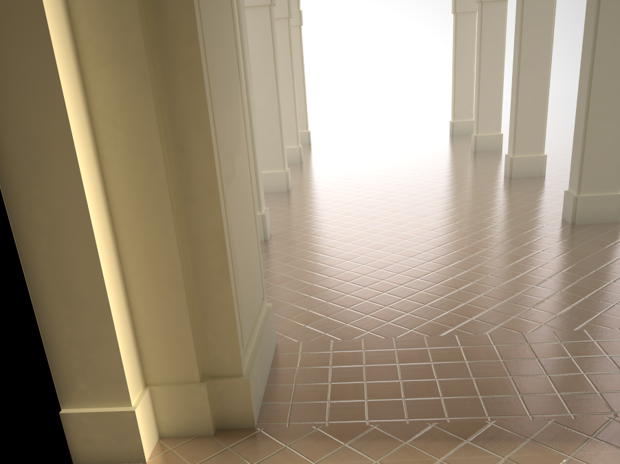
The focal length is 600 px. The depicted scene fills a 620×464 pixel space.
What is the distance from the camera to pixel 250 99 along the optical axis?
9.00 m

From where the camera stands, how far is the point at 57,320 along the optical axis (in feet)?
12.6

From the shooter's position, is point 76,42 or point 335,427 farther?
point 335,427

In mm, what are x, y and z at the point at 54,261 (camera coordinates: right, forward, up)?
(-1578, 3747, -187)

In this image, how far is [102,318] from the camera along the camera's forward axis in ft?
12.6

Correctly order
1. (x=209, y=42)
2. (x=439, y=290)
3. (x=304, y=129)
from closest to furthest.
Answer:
(x=209, y=42)
(x=439, y=290)
(x=304, y=129)

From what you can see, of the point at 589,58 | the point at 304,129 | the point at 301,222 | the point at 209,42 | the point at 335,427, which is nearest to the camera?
the point at 209,42

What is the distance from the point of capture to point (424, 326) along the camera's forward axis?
5951 millimetres

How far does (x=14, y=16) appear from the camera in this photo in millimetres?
3394

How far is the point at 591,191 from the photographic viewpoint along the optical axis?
9.00 meters

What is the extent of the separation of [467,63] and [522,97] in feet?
25.2

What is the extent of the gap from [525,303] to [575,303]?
50 centimetres

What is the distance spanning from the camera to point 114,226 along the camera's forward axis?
157 inches

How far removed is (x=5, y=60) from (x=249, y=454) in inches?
111

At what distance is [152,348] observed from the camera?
166 inches

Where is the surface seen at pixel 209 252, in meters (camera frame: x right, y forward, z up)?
(-0.68, 4.10, -0.14)

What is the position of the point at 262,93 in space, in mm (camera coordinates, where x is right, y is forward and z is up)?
(-949, 12702, 2752)

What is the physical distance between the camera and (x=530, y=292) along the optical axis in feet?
21.8

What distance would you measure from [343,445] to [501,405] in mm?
1294

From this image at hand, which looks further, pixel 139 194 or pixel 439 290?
pixel 439 290

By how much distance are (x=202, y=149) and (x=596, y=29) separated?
6.77 m

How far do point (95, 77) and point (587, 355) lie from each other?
14.4ft
